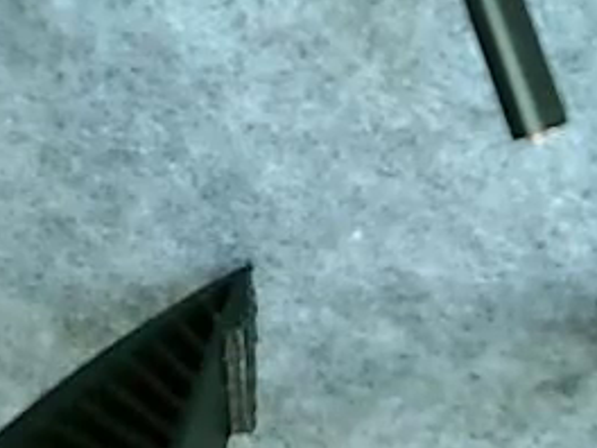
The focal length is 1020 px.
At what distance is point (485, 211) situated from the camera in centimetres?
11.2

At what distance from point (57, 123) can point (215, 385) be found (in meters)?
0.033

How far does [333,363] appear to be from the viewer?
0.421 feet

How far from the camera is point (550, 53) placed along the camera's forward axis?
0.328 feet

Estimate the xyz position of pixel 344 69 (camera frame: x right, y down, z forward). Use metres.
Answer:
(0.005, -0.016, 0.104)

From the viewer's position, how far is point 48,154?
11.4 cm

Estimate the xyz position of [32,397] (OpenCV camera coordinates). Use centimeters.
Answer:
(-3.5, 2.3, 13.7)

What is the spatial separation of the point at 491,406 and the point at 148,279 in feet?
0.150

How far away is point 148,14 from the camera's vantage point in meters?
0.103

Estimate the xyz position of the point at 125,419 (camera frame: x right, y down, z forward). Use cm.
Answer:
(-1.7, 1.9, 10.2)

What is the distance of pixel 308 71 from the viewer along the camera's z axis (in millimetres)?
104

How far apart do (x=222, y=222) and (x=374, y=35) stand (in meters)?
0.030

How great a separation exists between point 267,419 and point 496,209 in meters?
0.044

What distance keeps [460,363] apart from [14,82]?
6.2 centimetres

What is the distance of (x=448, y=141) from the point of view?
10.7 cm

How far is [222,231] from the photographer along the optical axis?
0.118 m

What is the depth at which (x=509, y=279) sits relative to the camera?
0.117 metres

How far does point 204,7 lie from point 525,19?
35mm
